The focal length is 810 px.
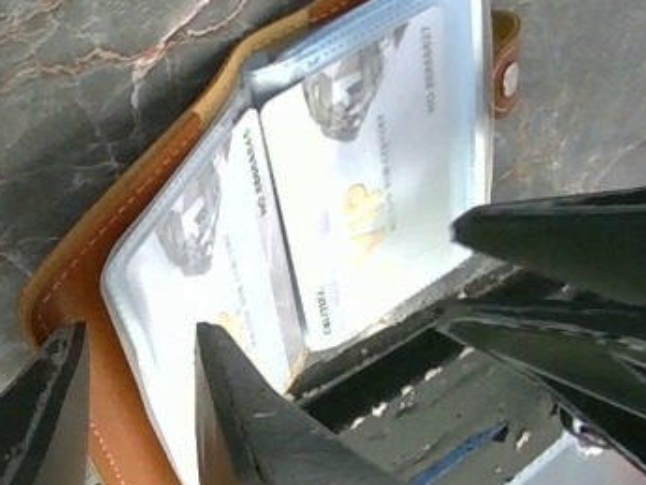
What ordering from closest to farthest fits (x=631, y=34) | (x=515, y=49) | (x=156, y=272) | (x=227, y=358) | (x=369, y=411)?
(x=227, y=358)
(x=156, y=272)
(x=515, y=49)
(x=369, y=411)
(x=631, y=34)

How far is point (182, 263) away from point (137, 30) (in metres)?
0.049

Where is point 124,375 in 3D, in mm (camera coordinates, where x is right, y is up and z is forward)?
(-42, -28, 165)

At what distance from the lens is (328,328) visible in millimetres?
235

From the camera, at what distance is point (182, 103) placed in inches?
6.98

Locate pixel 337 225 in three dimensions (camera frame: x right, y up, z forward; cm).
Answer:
(0.3, 0.4, 21.5)

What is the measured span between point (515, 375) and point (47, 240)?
0.279 meters

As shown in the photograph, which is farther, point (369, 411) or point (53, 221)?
point (369, 411)

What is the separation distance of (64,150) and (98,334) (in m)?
0.038

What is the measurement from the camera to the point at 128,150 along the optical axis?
17.0 cm

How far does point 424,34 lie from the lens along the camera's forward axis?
0.672 ft

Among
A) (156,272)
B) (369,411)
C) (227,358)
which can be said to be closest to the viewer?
(227,358)

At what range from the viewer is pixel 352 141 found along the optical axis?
0.205 meters

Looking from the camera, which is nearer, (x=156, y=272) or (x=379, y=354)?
(x=156, y=272)

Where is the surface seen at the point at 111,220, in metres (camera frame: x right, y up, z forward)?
(-0.042, 0.004, 0.155)

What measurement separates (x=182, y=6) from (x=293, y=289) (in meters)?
0.080

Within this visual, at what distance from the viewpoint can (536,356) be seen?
20.7cm

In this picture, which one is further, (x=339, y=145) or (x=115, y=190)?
(x=339, y=145)

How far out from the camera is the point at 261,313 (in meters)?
0.205

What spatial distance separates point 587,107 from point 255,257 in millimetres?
197

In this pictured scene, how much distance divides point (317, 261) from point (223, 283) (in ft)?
0.121

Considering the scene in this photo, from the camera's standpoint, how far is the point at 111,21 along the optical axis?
15.4cm

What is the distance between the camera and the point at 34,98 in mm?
147
